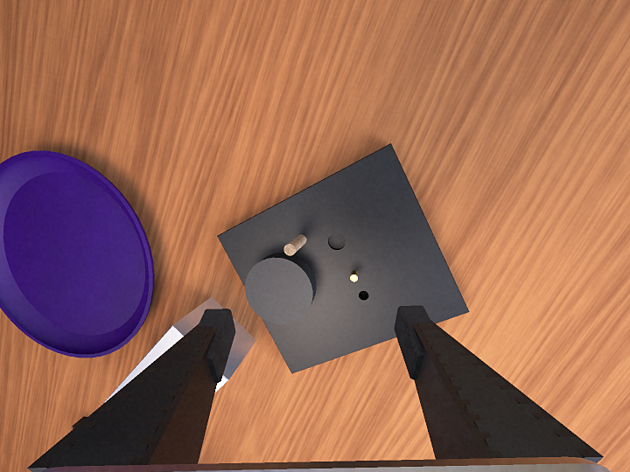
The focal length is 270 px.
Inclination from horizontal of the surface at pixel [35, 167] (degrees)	30
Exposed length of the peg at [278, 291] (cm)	1.3
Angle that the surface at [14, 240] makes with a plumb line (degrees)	90
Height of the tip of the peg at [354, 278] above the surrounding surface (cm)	0.9
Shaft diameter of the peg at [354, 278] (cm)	0.5
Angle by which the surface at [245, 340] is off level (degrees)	90
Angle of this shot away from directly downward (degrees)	15
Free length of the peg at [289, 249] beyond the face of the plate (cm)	3.0
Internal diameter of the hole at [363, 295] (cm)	0.7
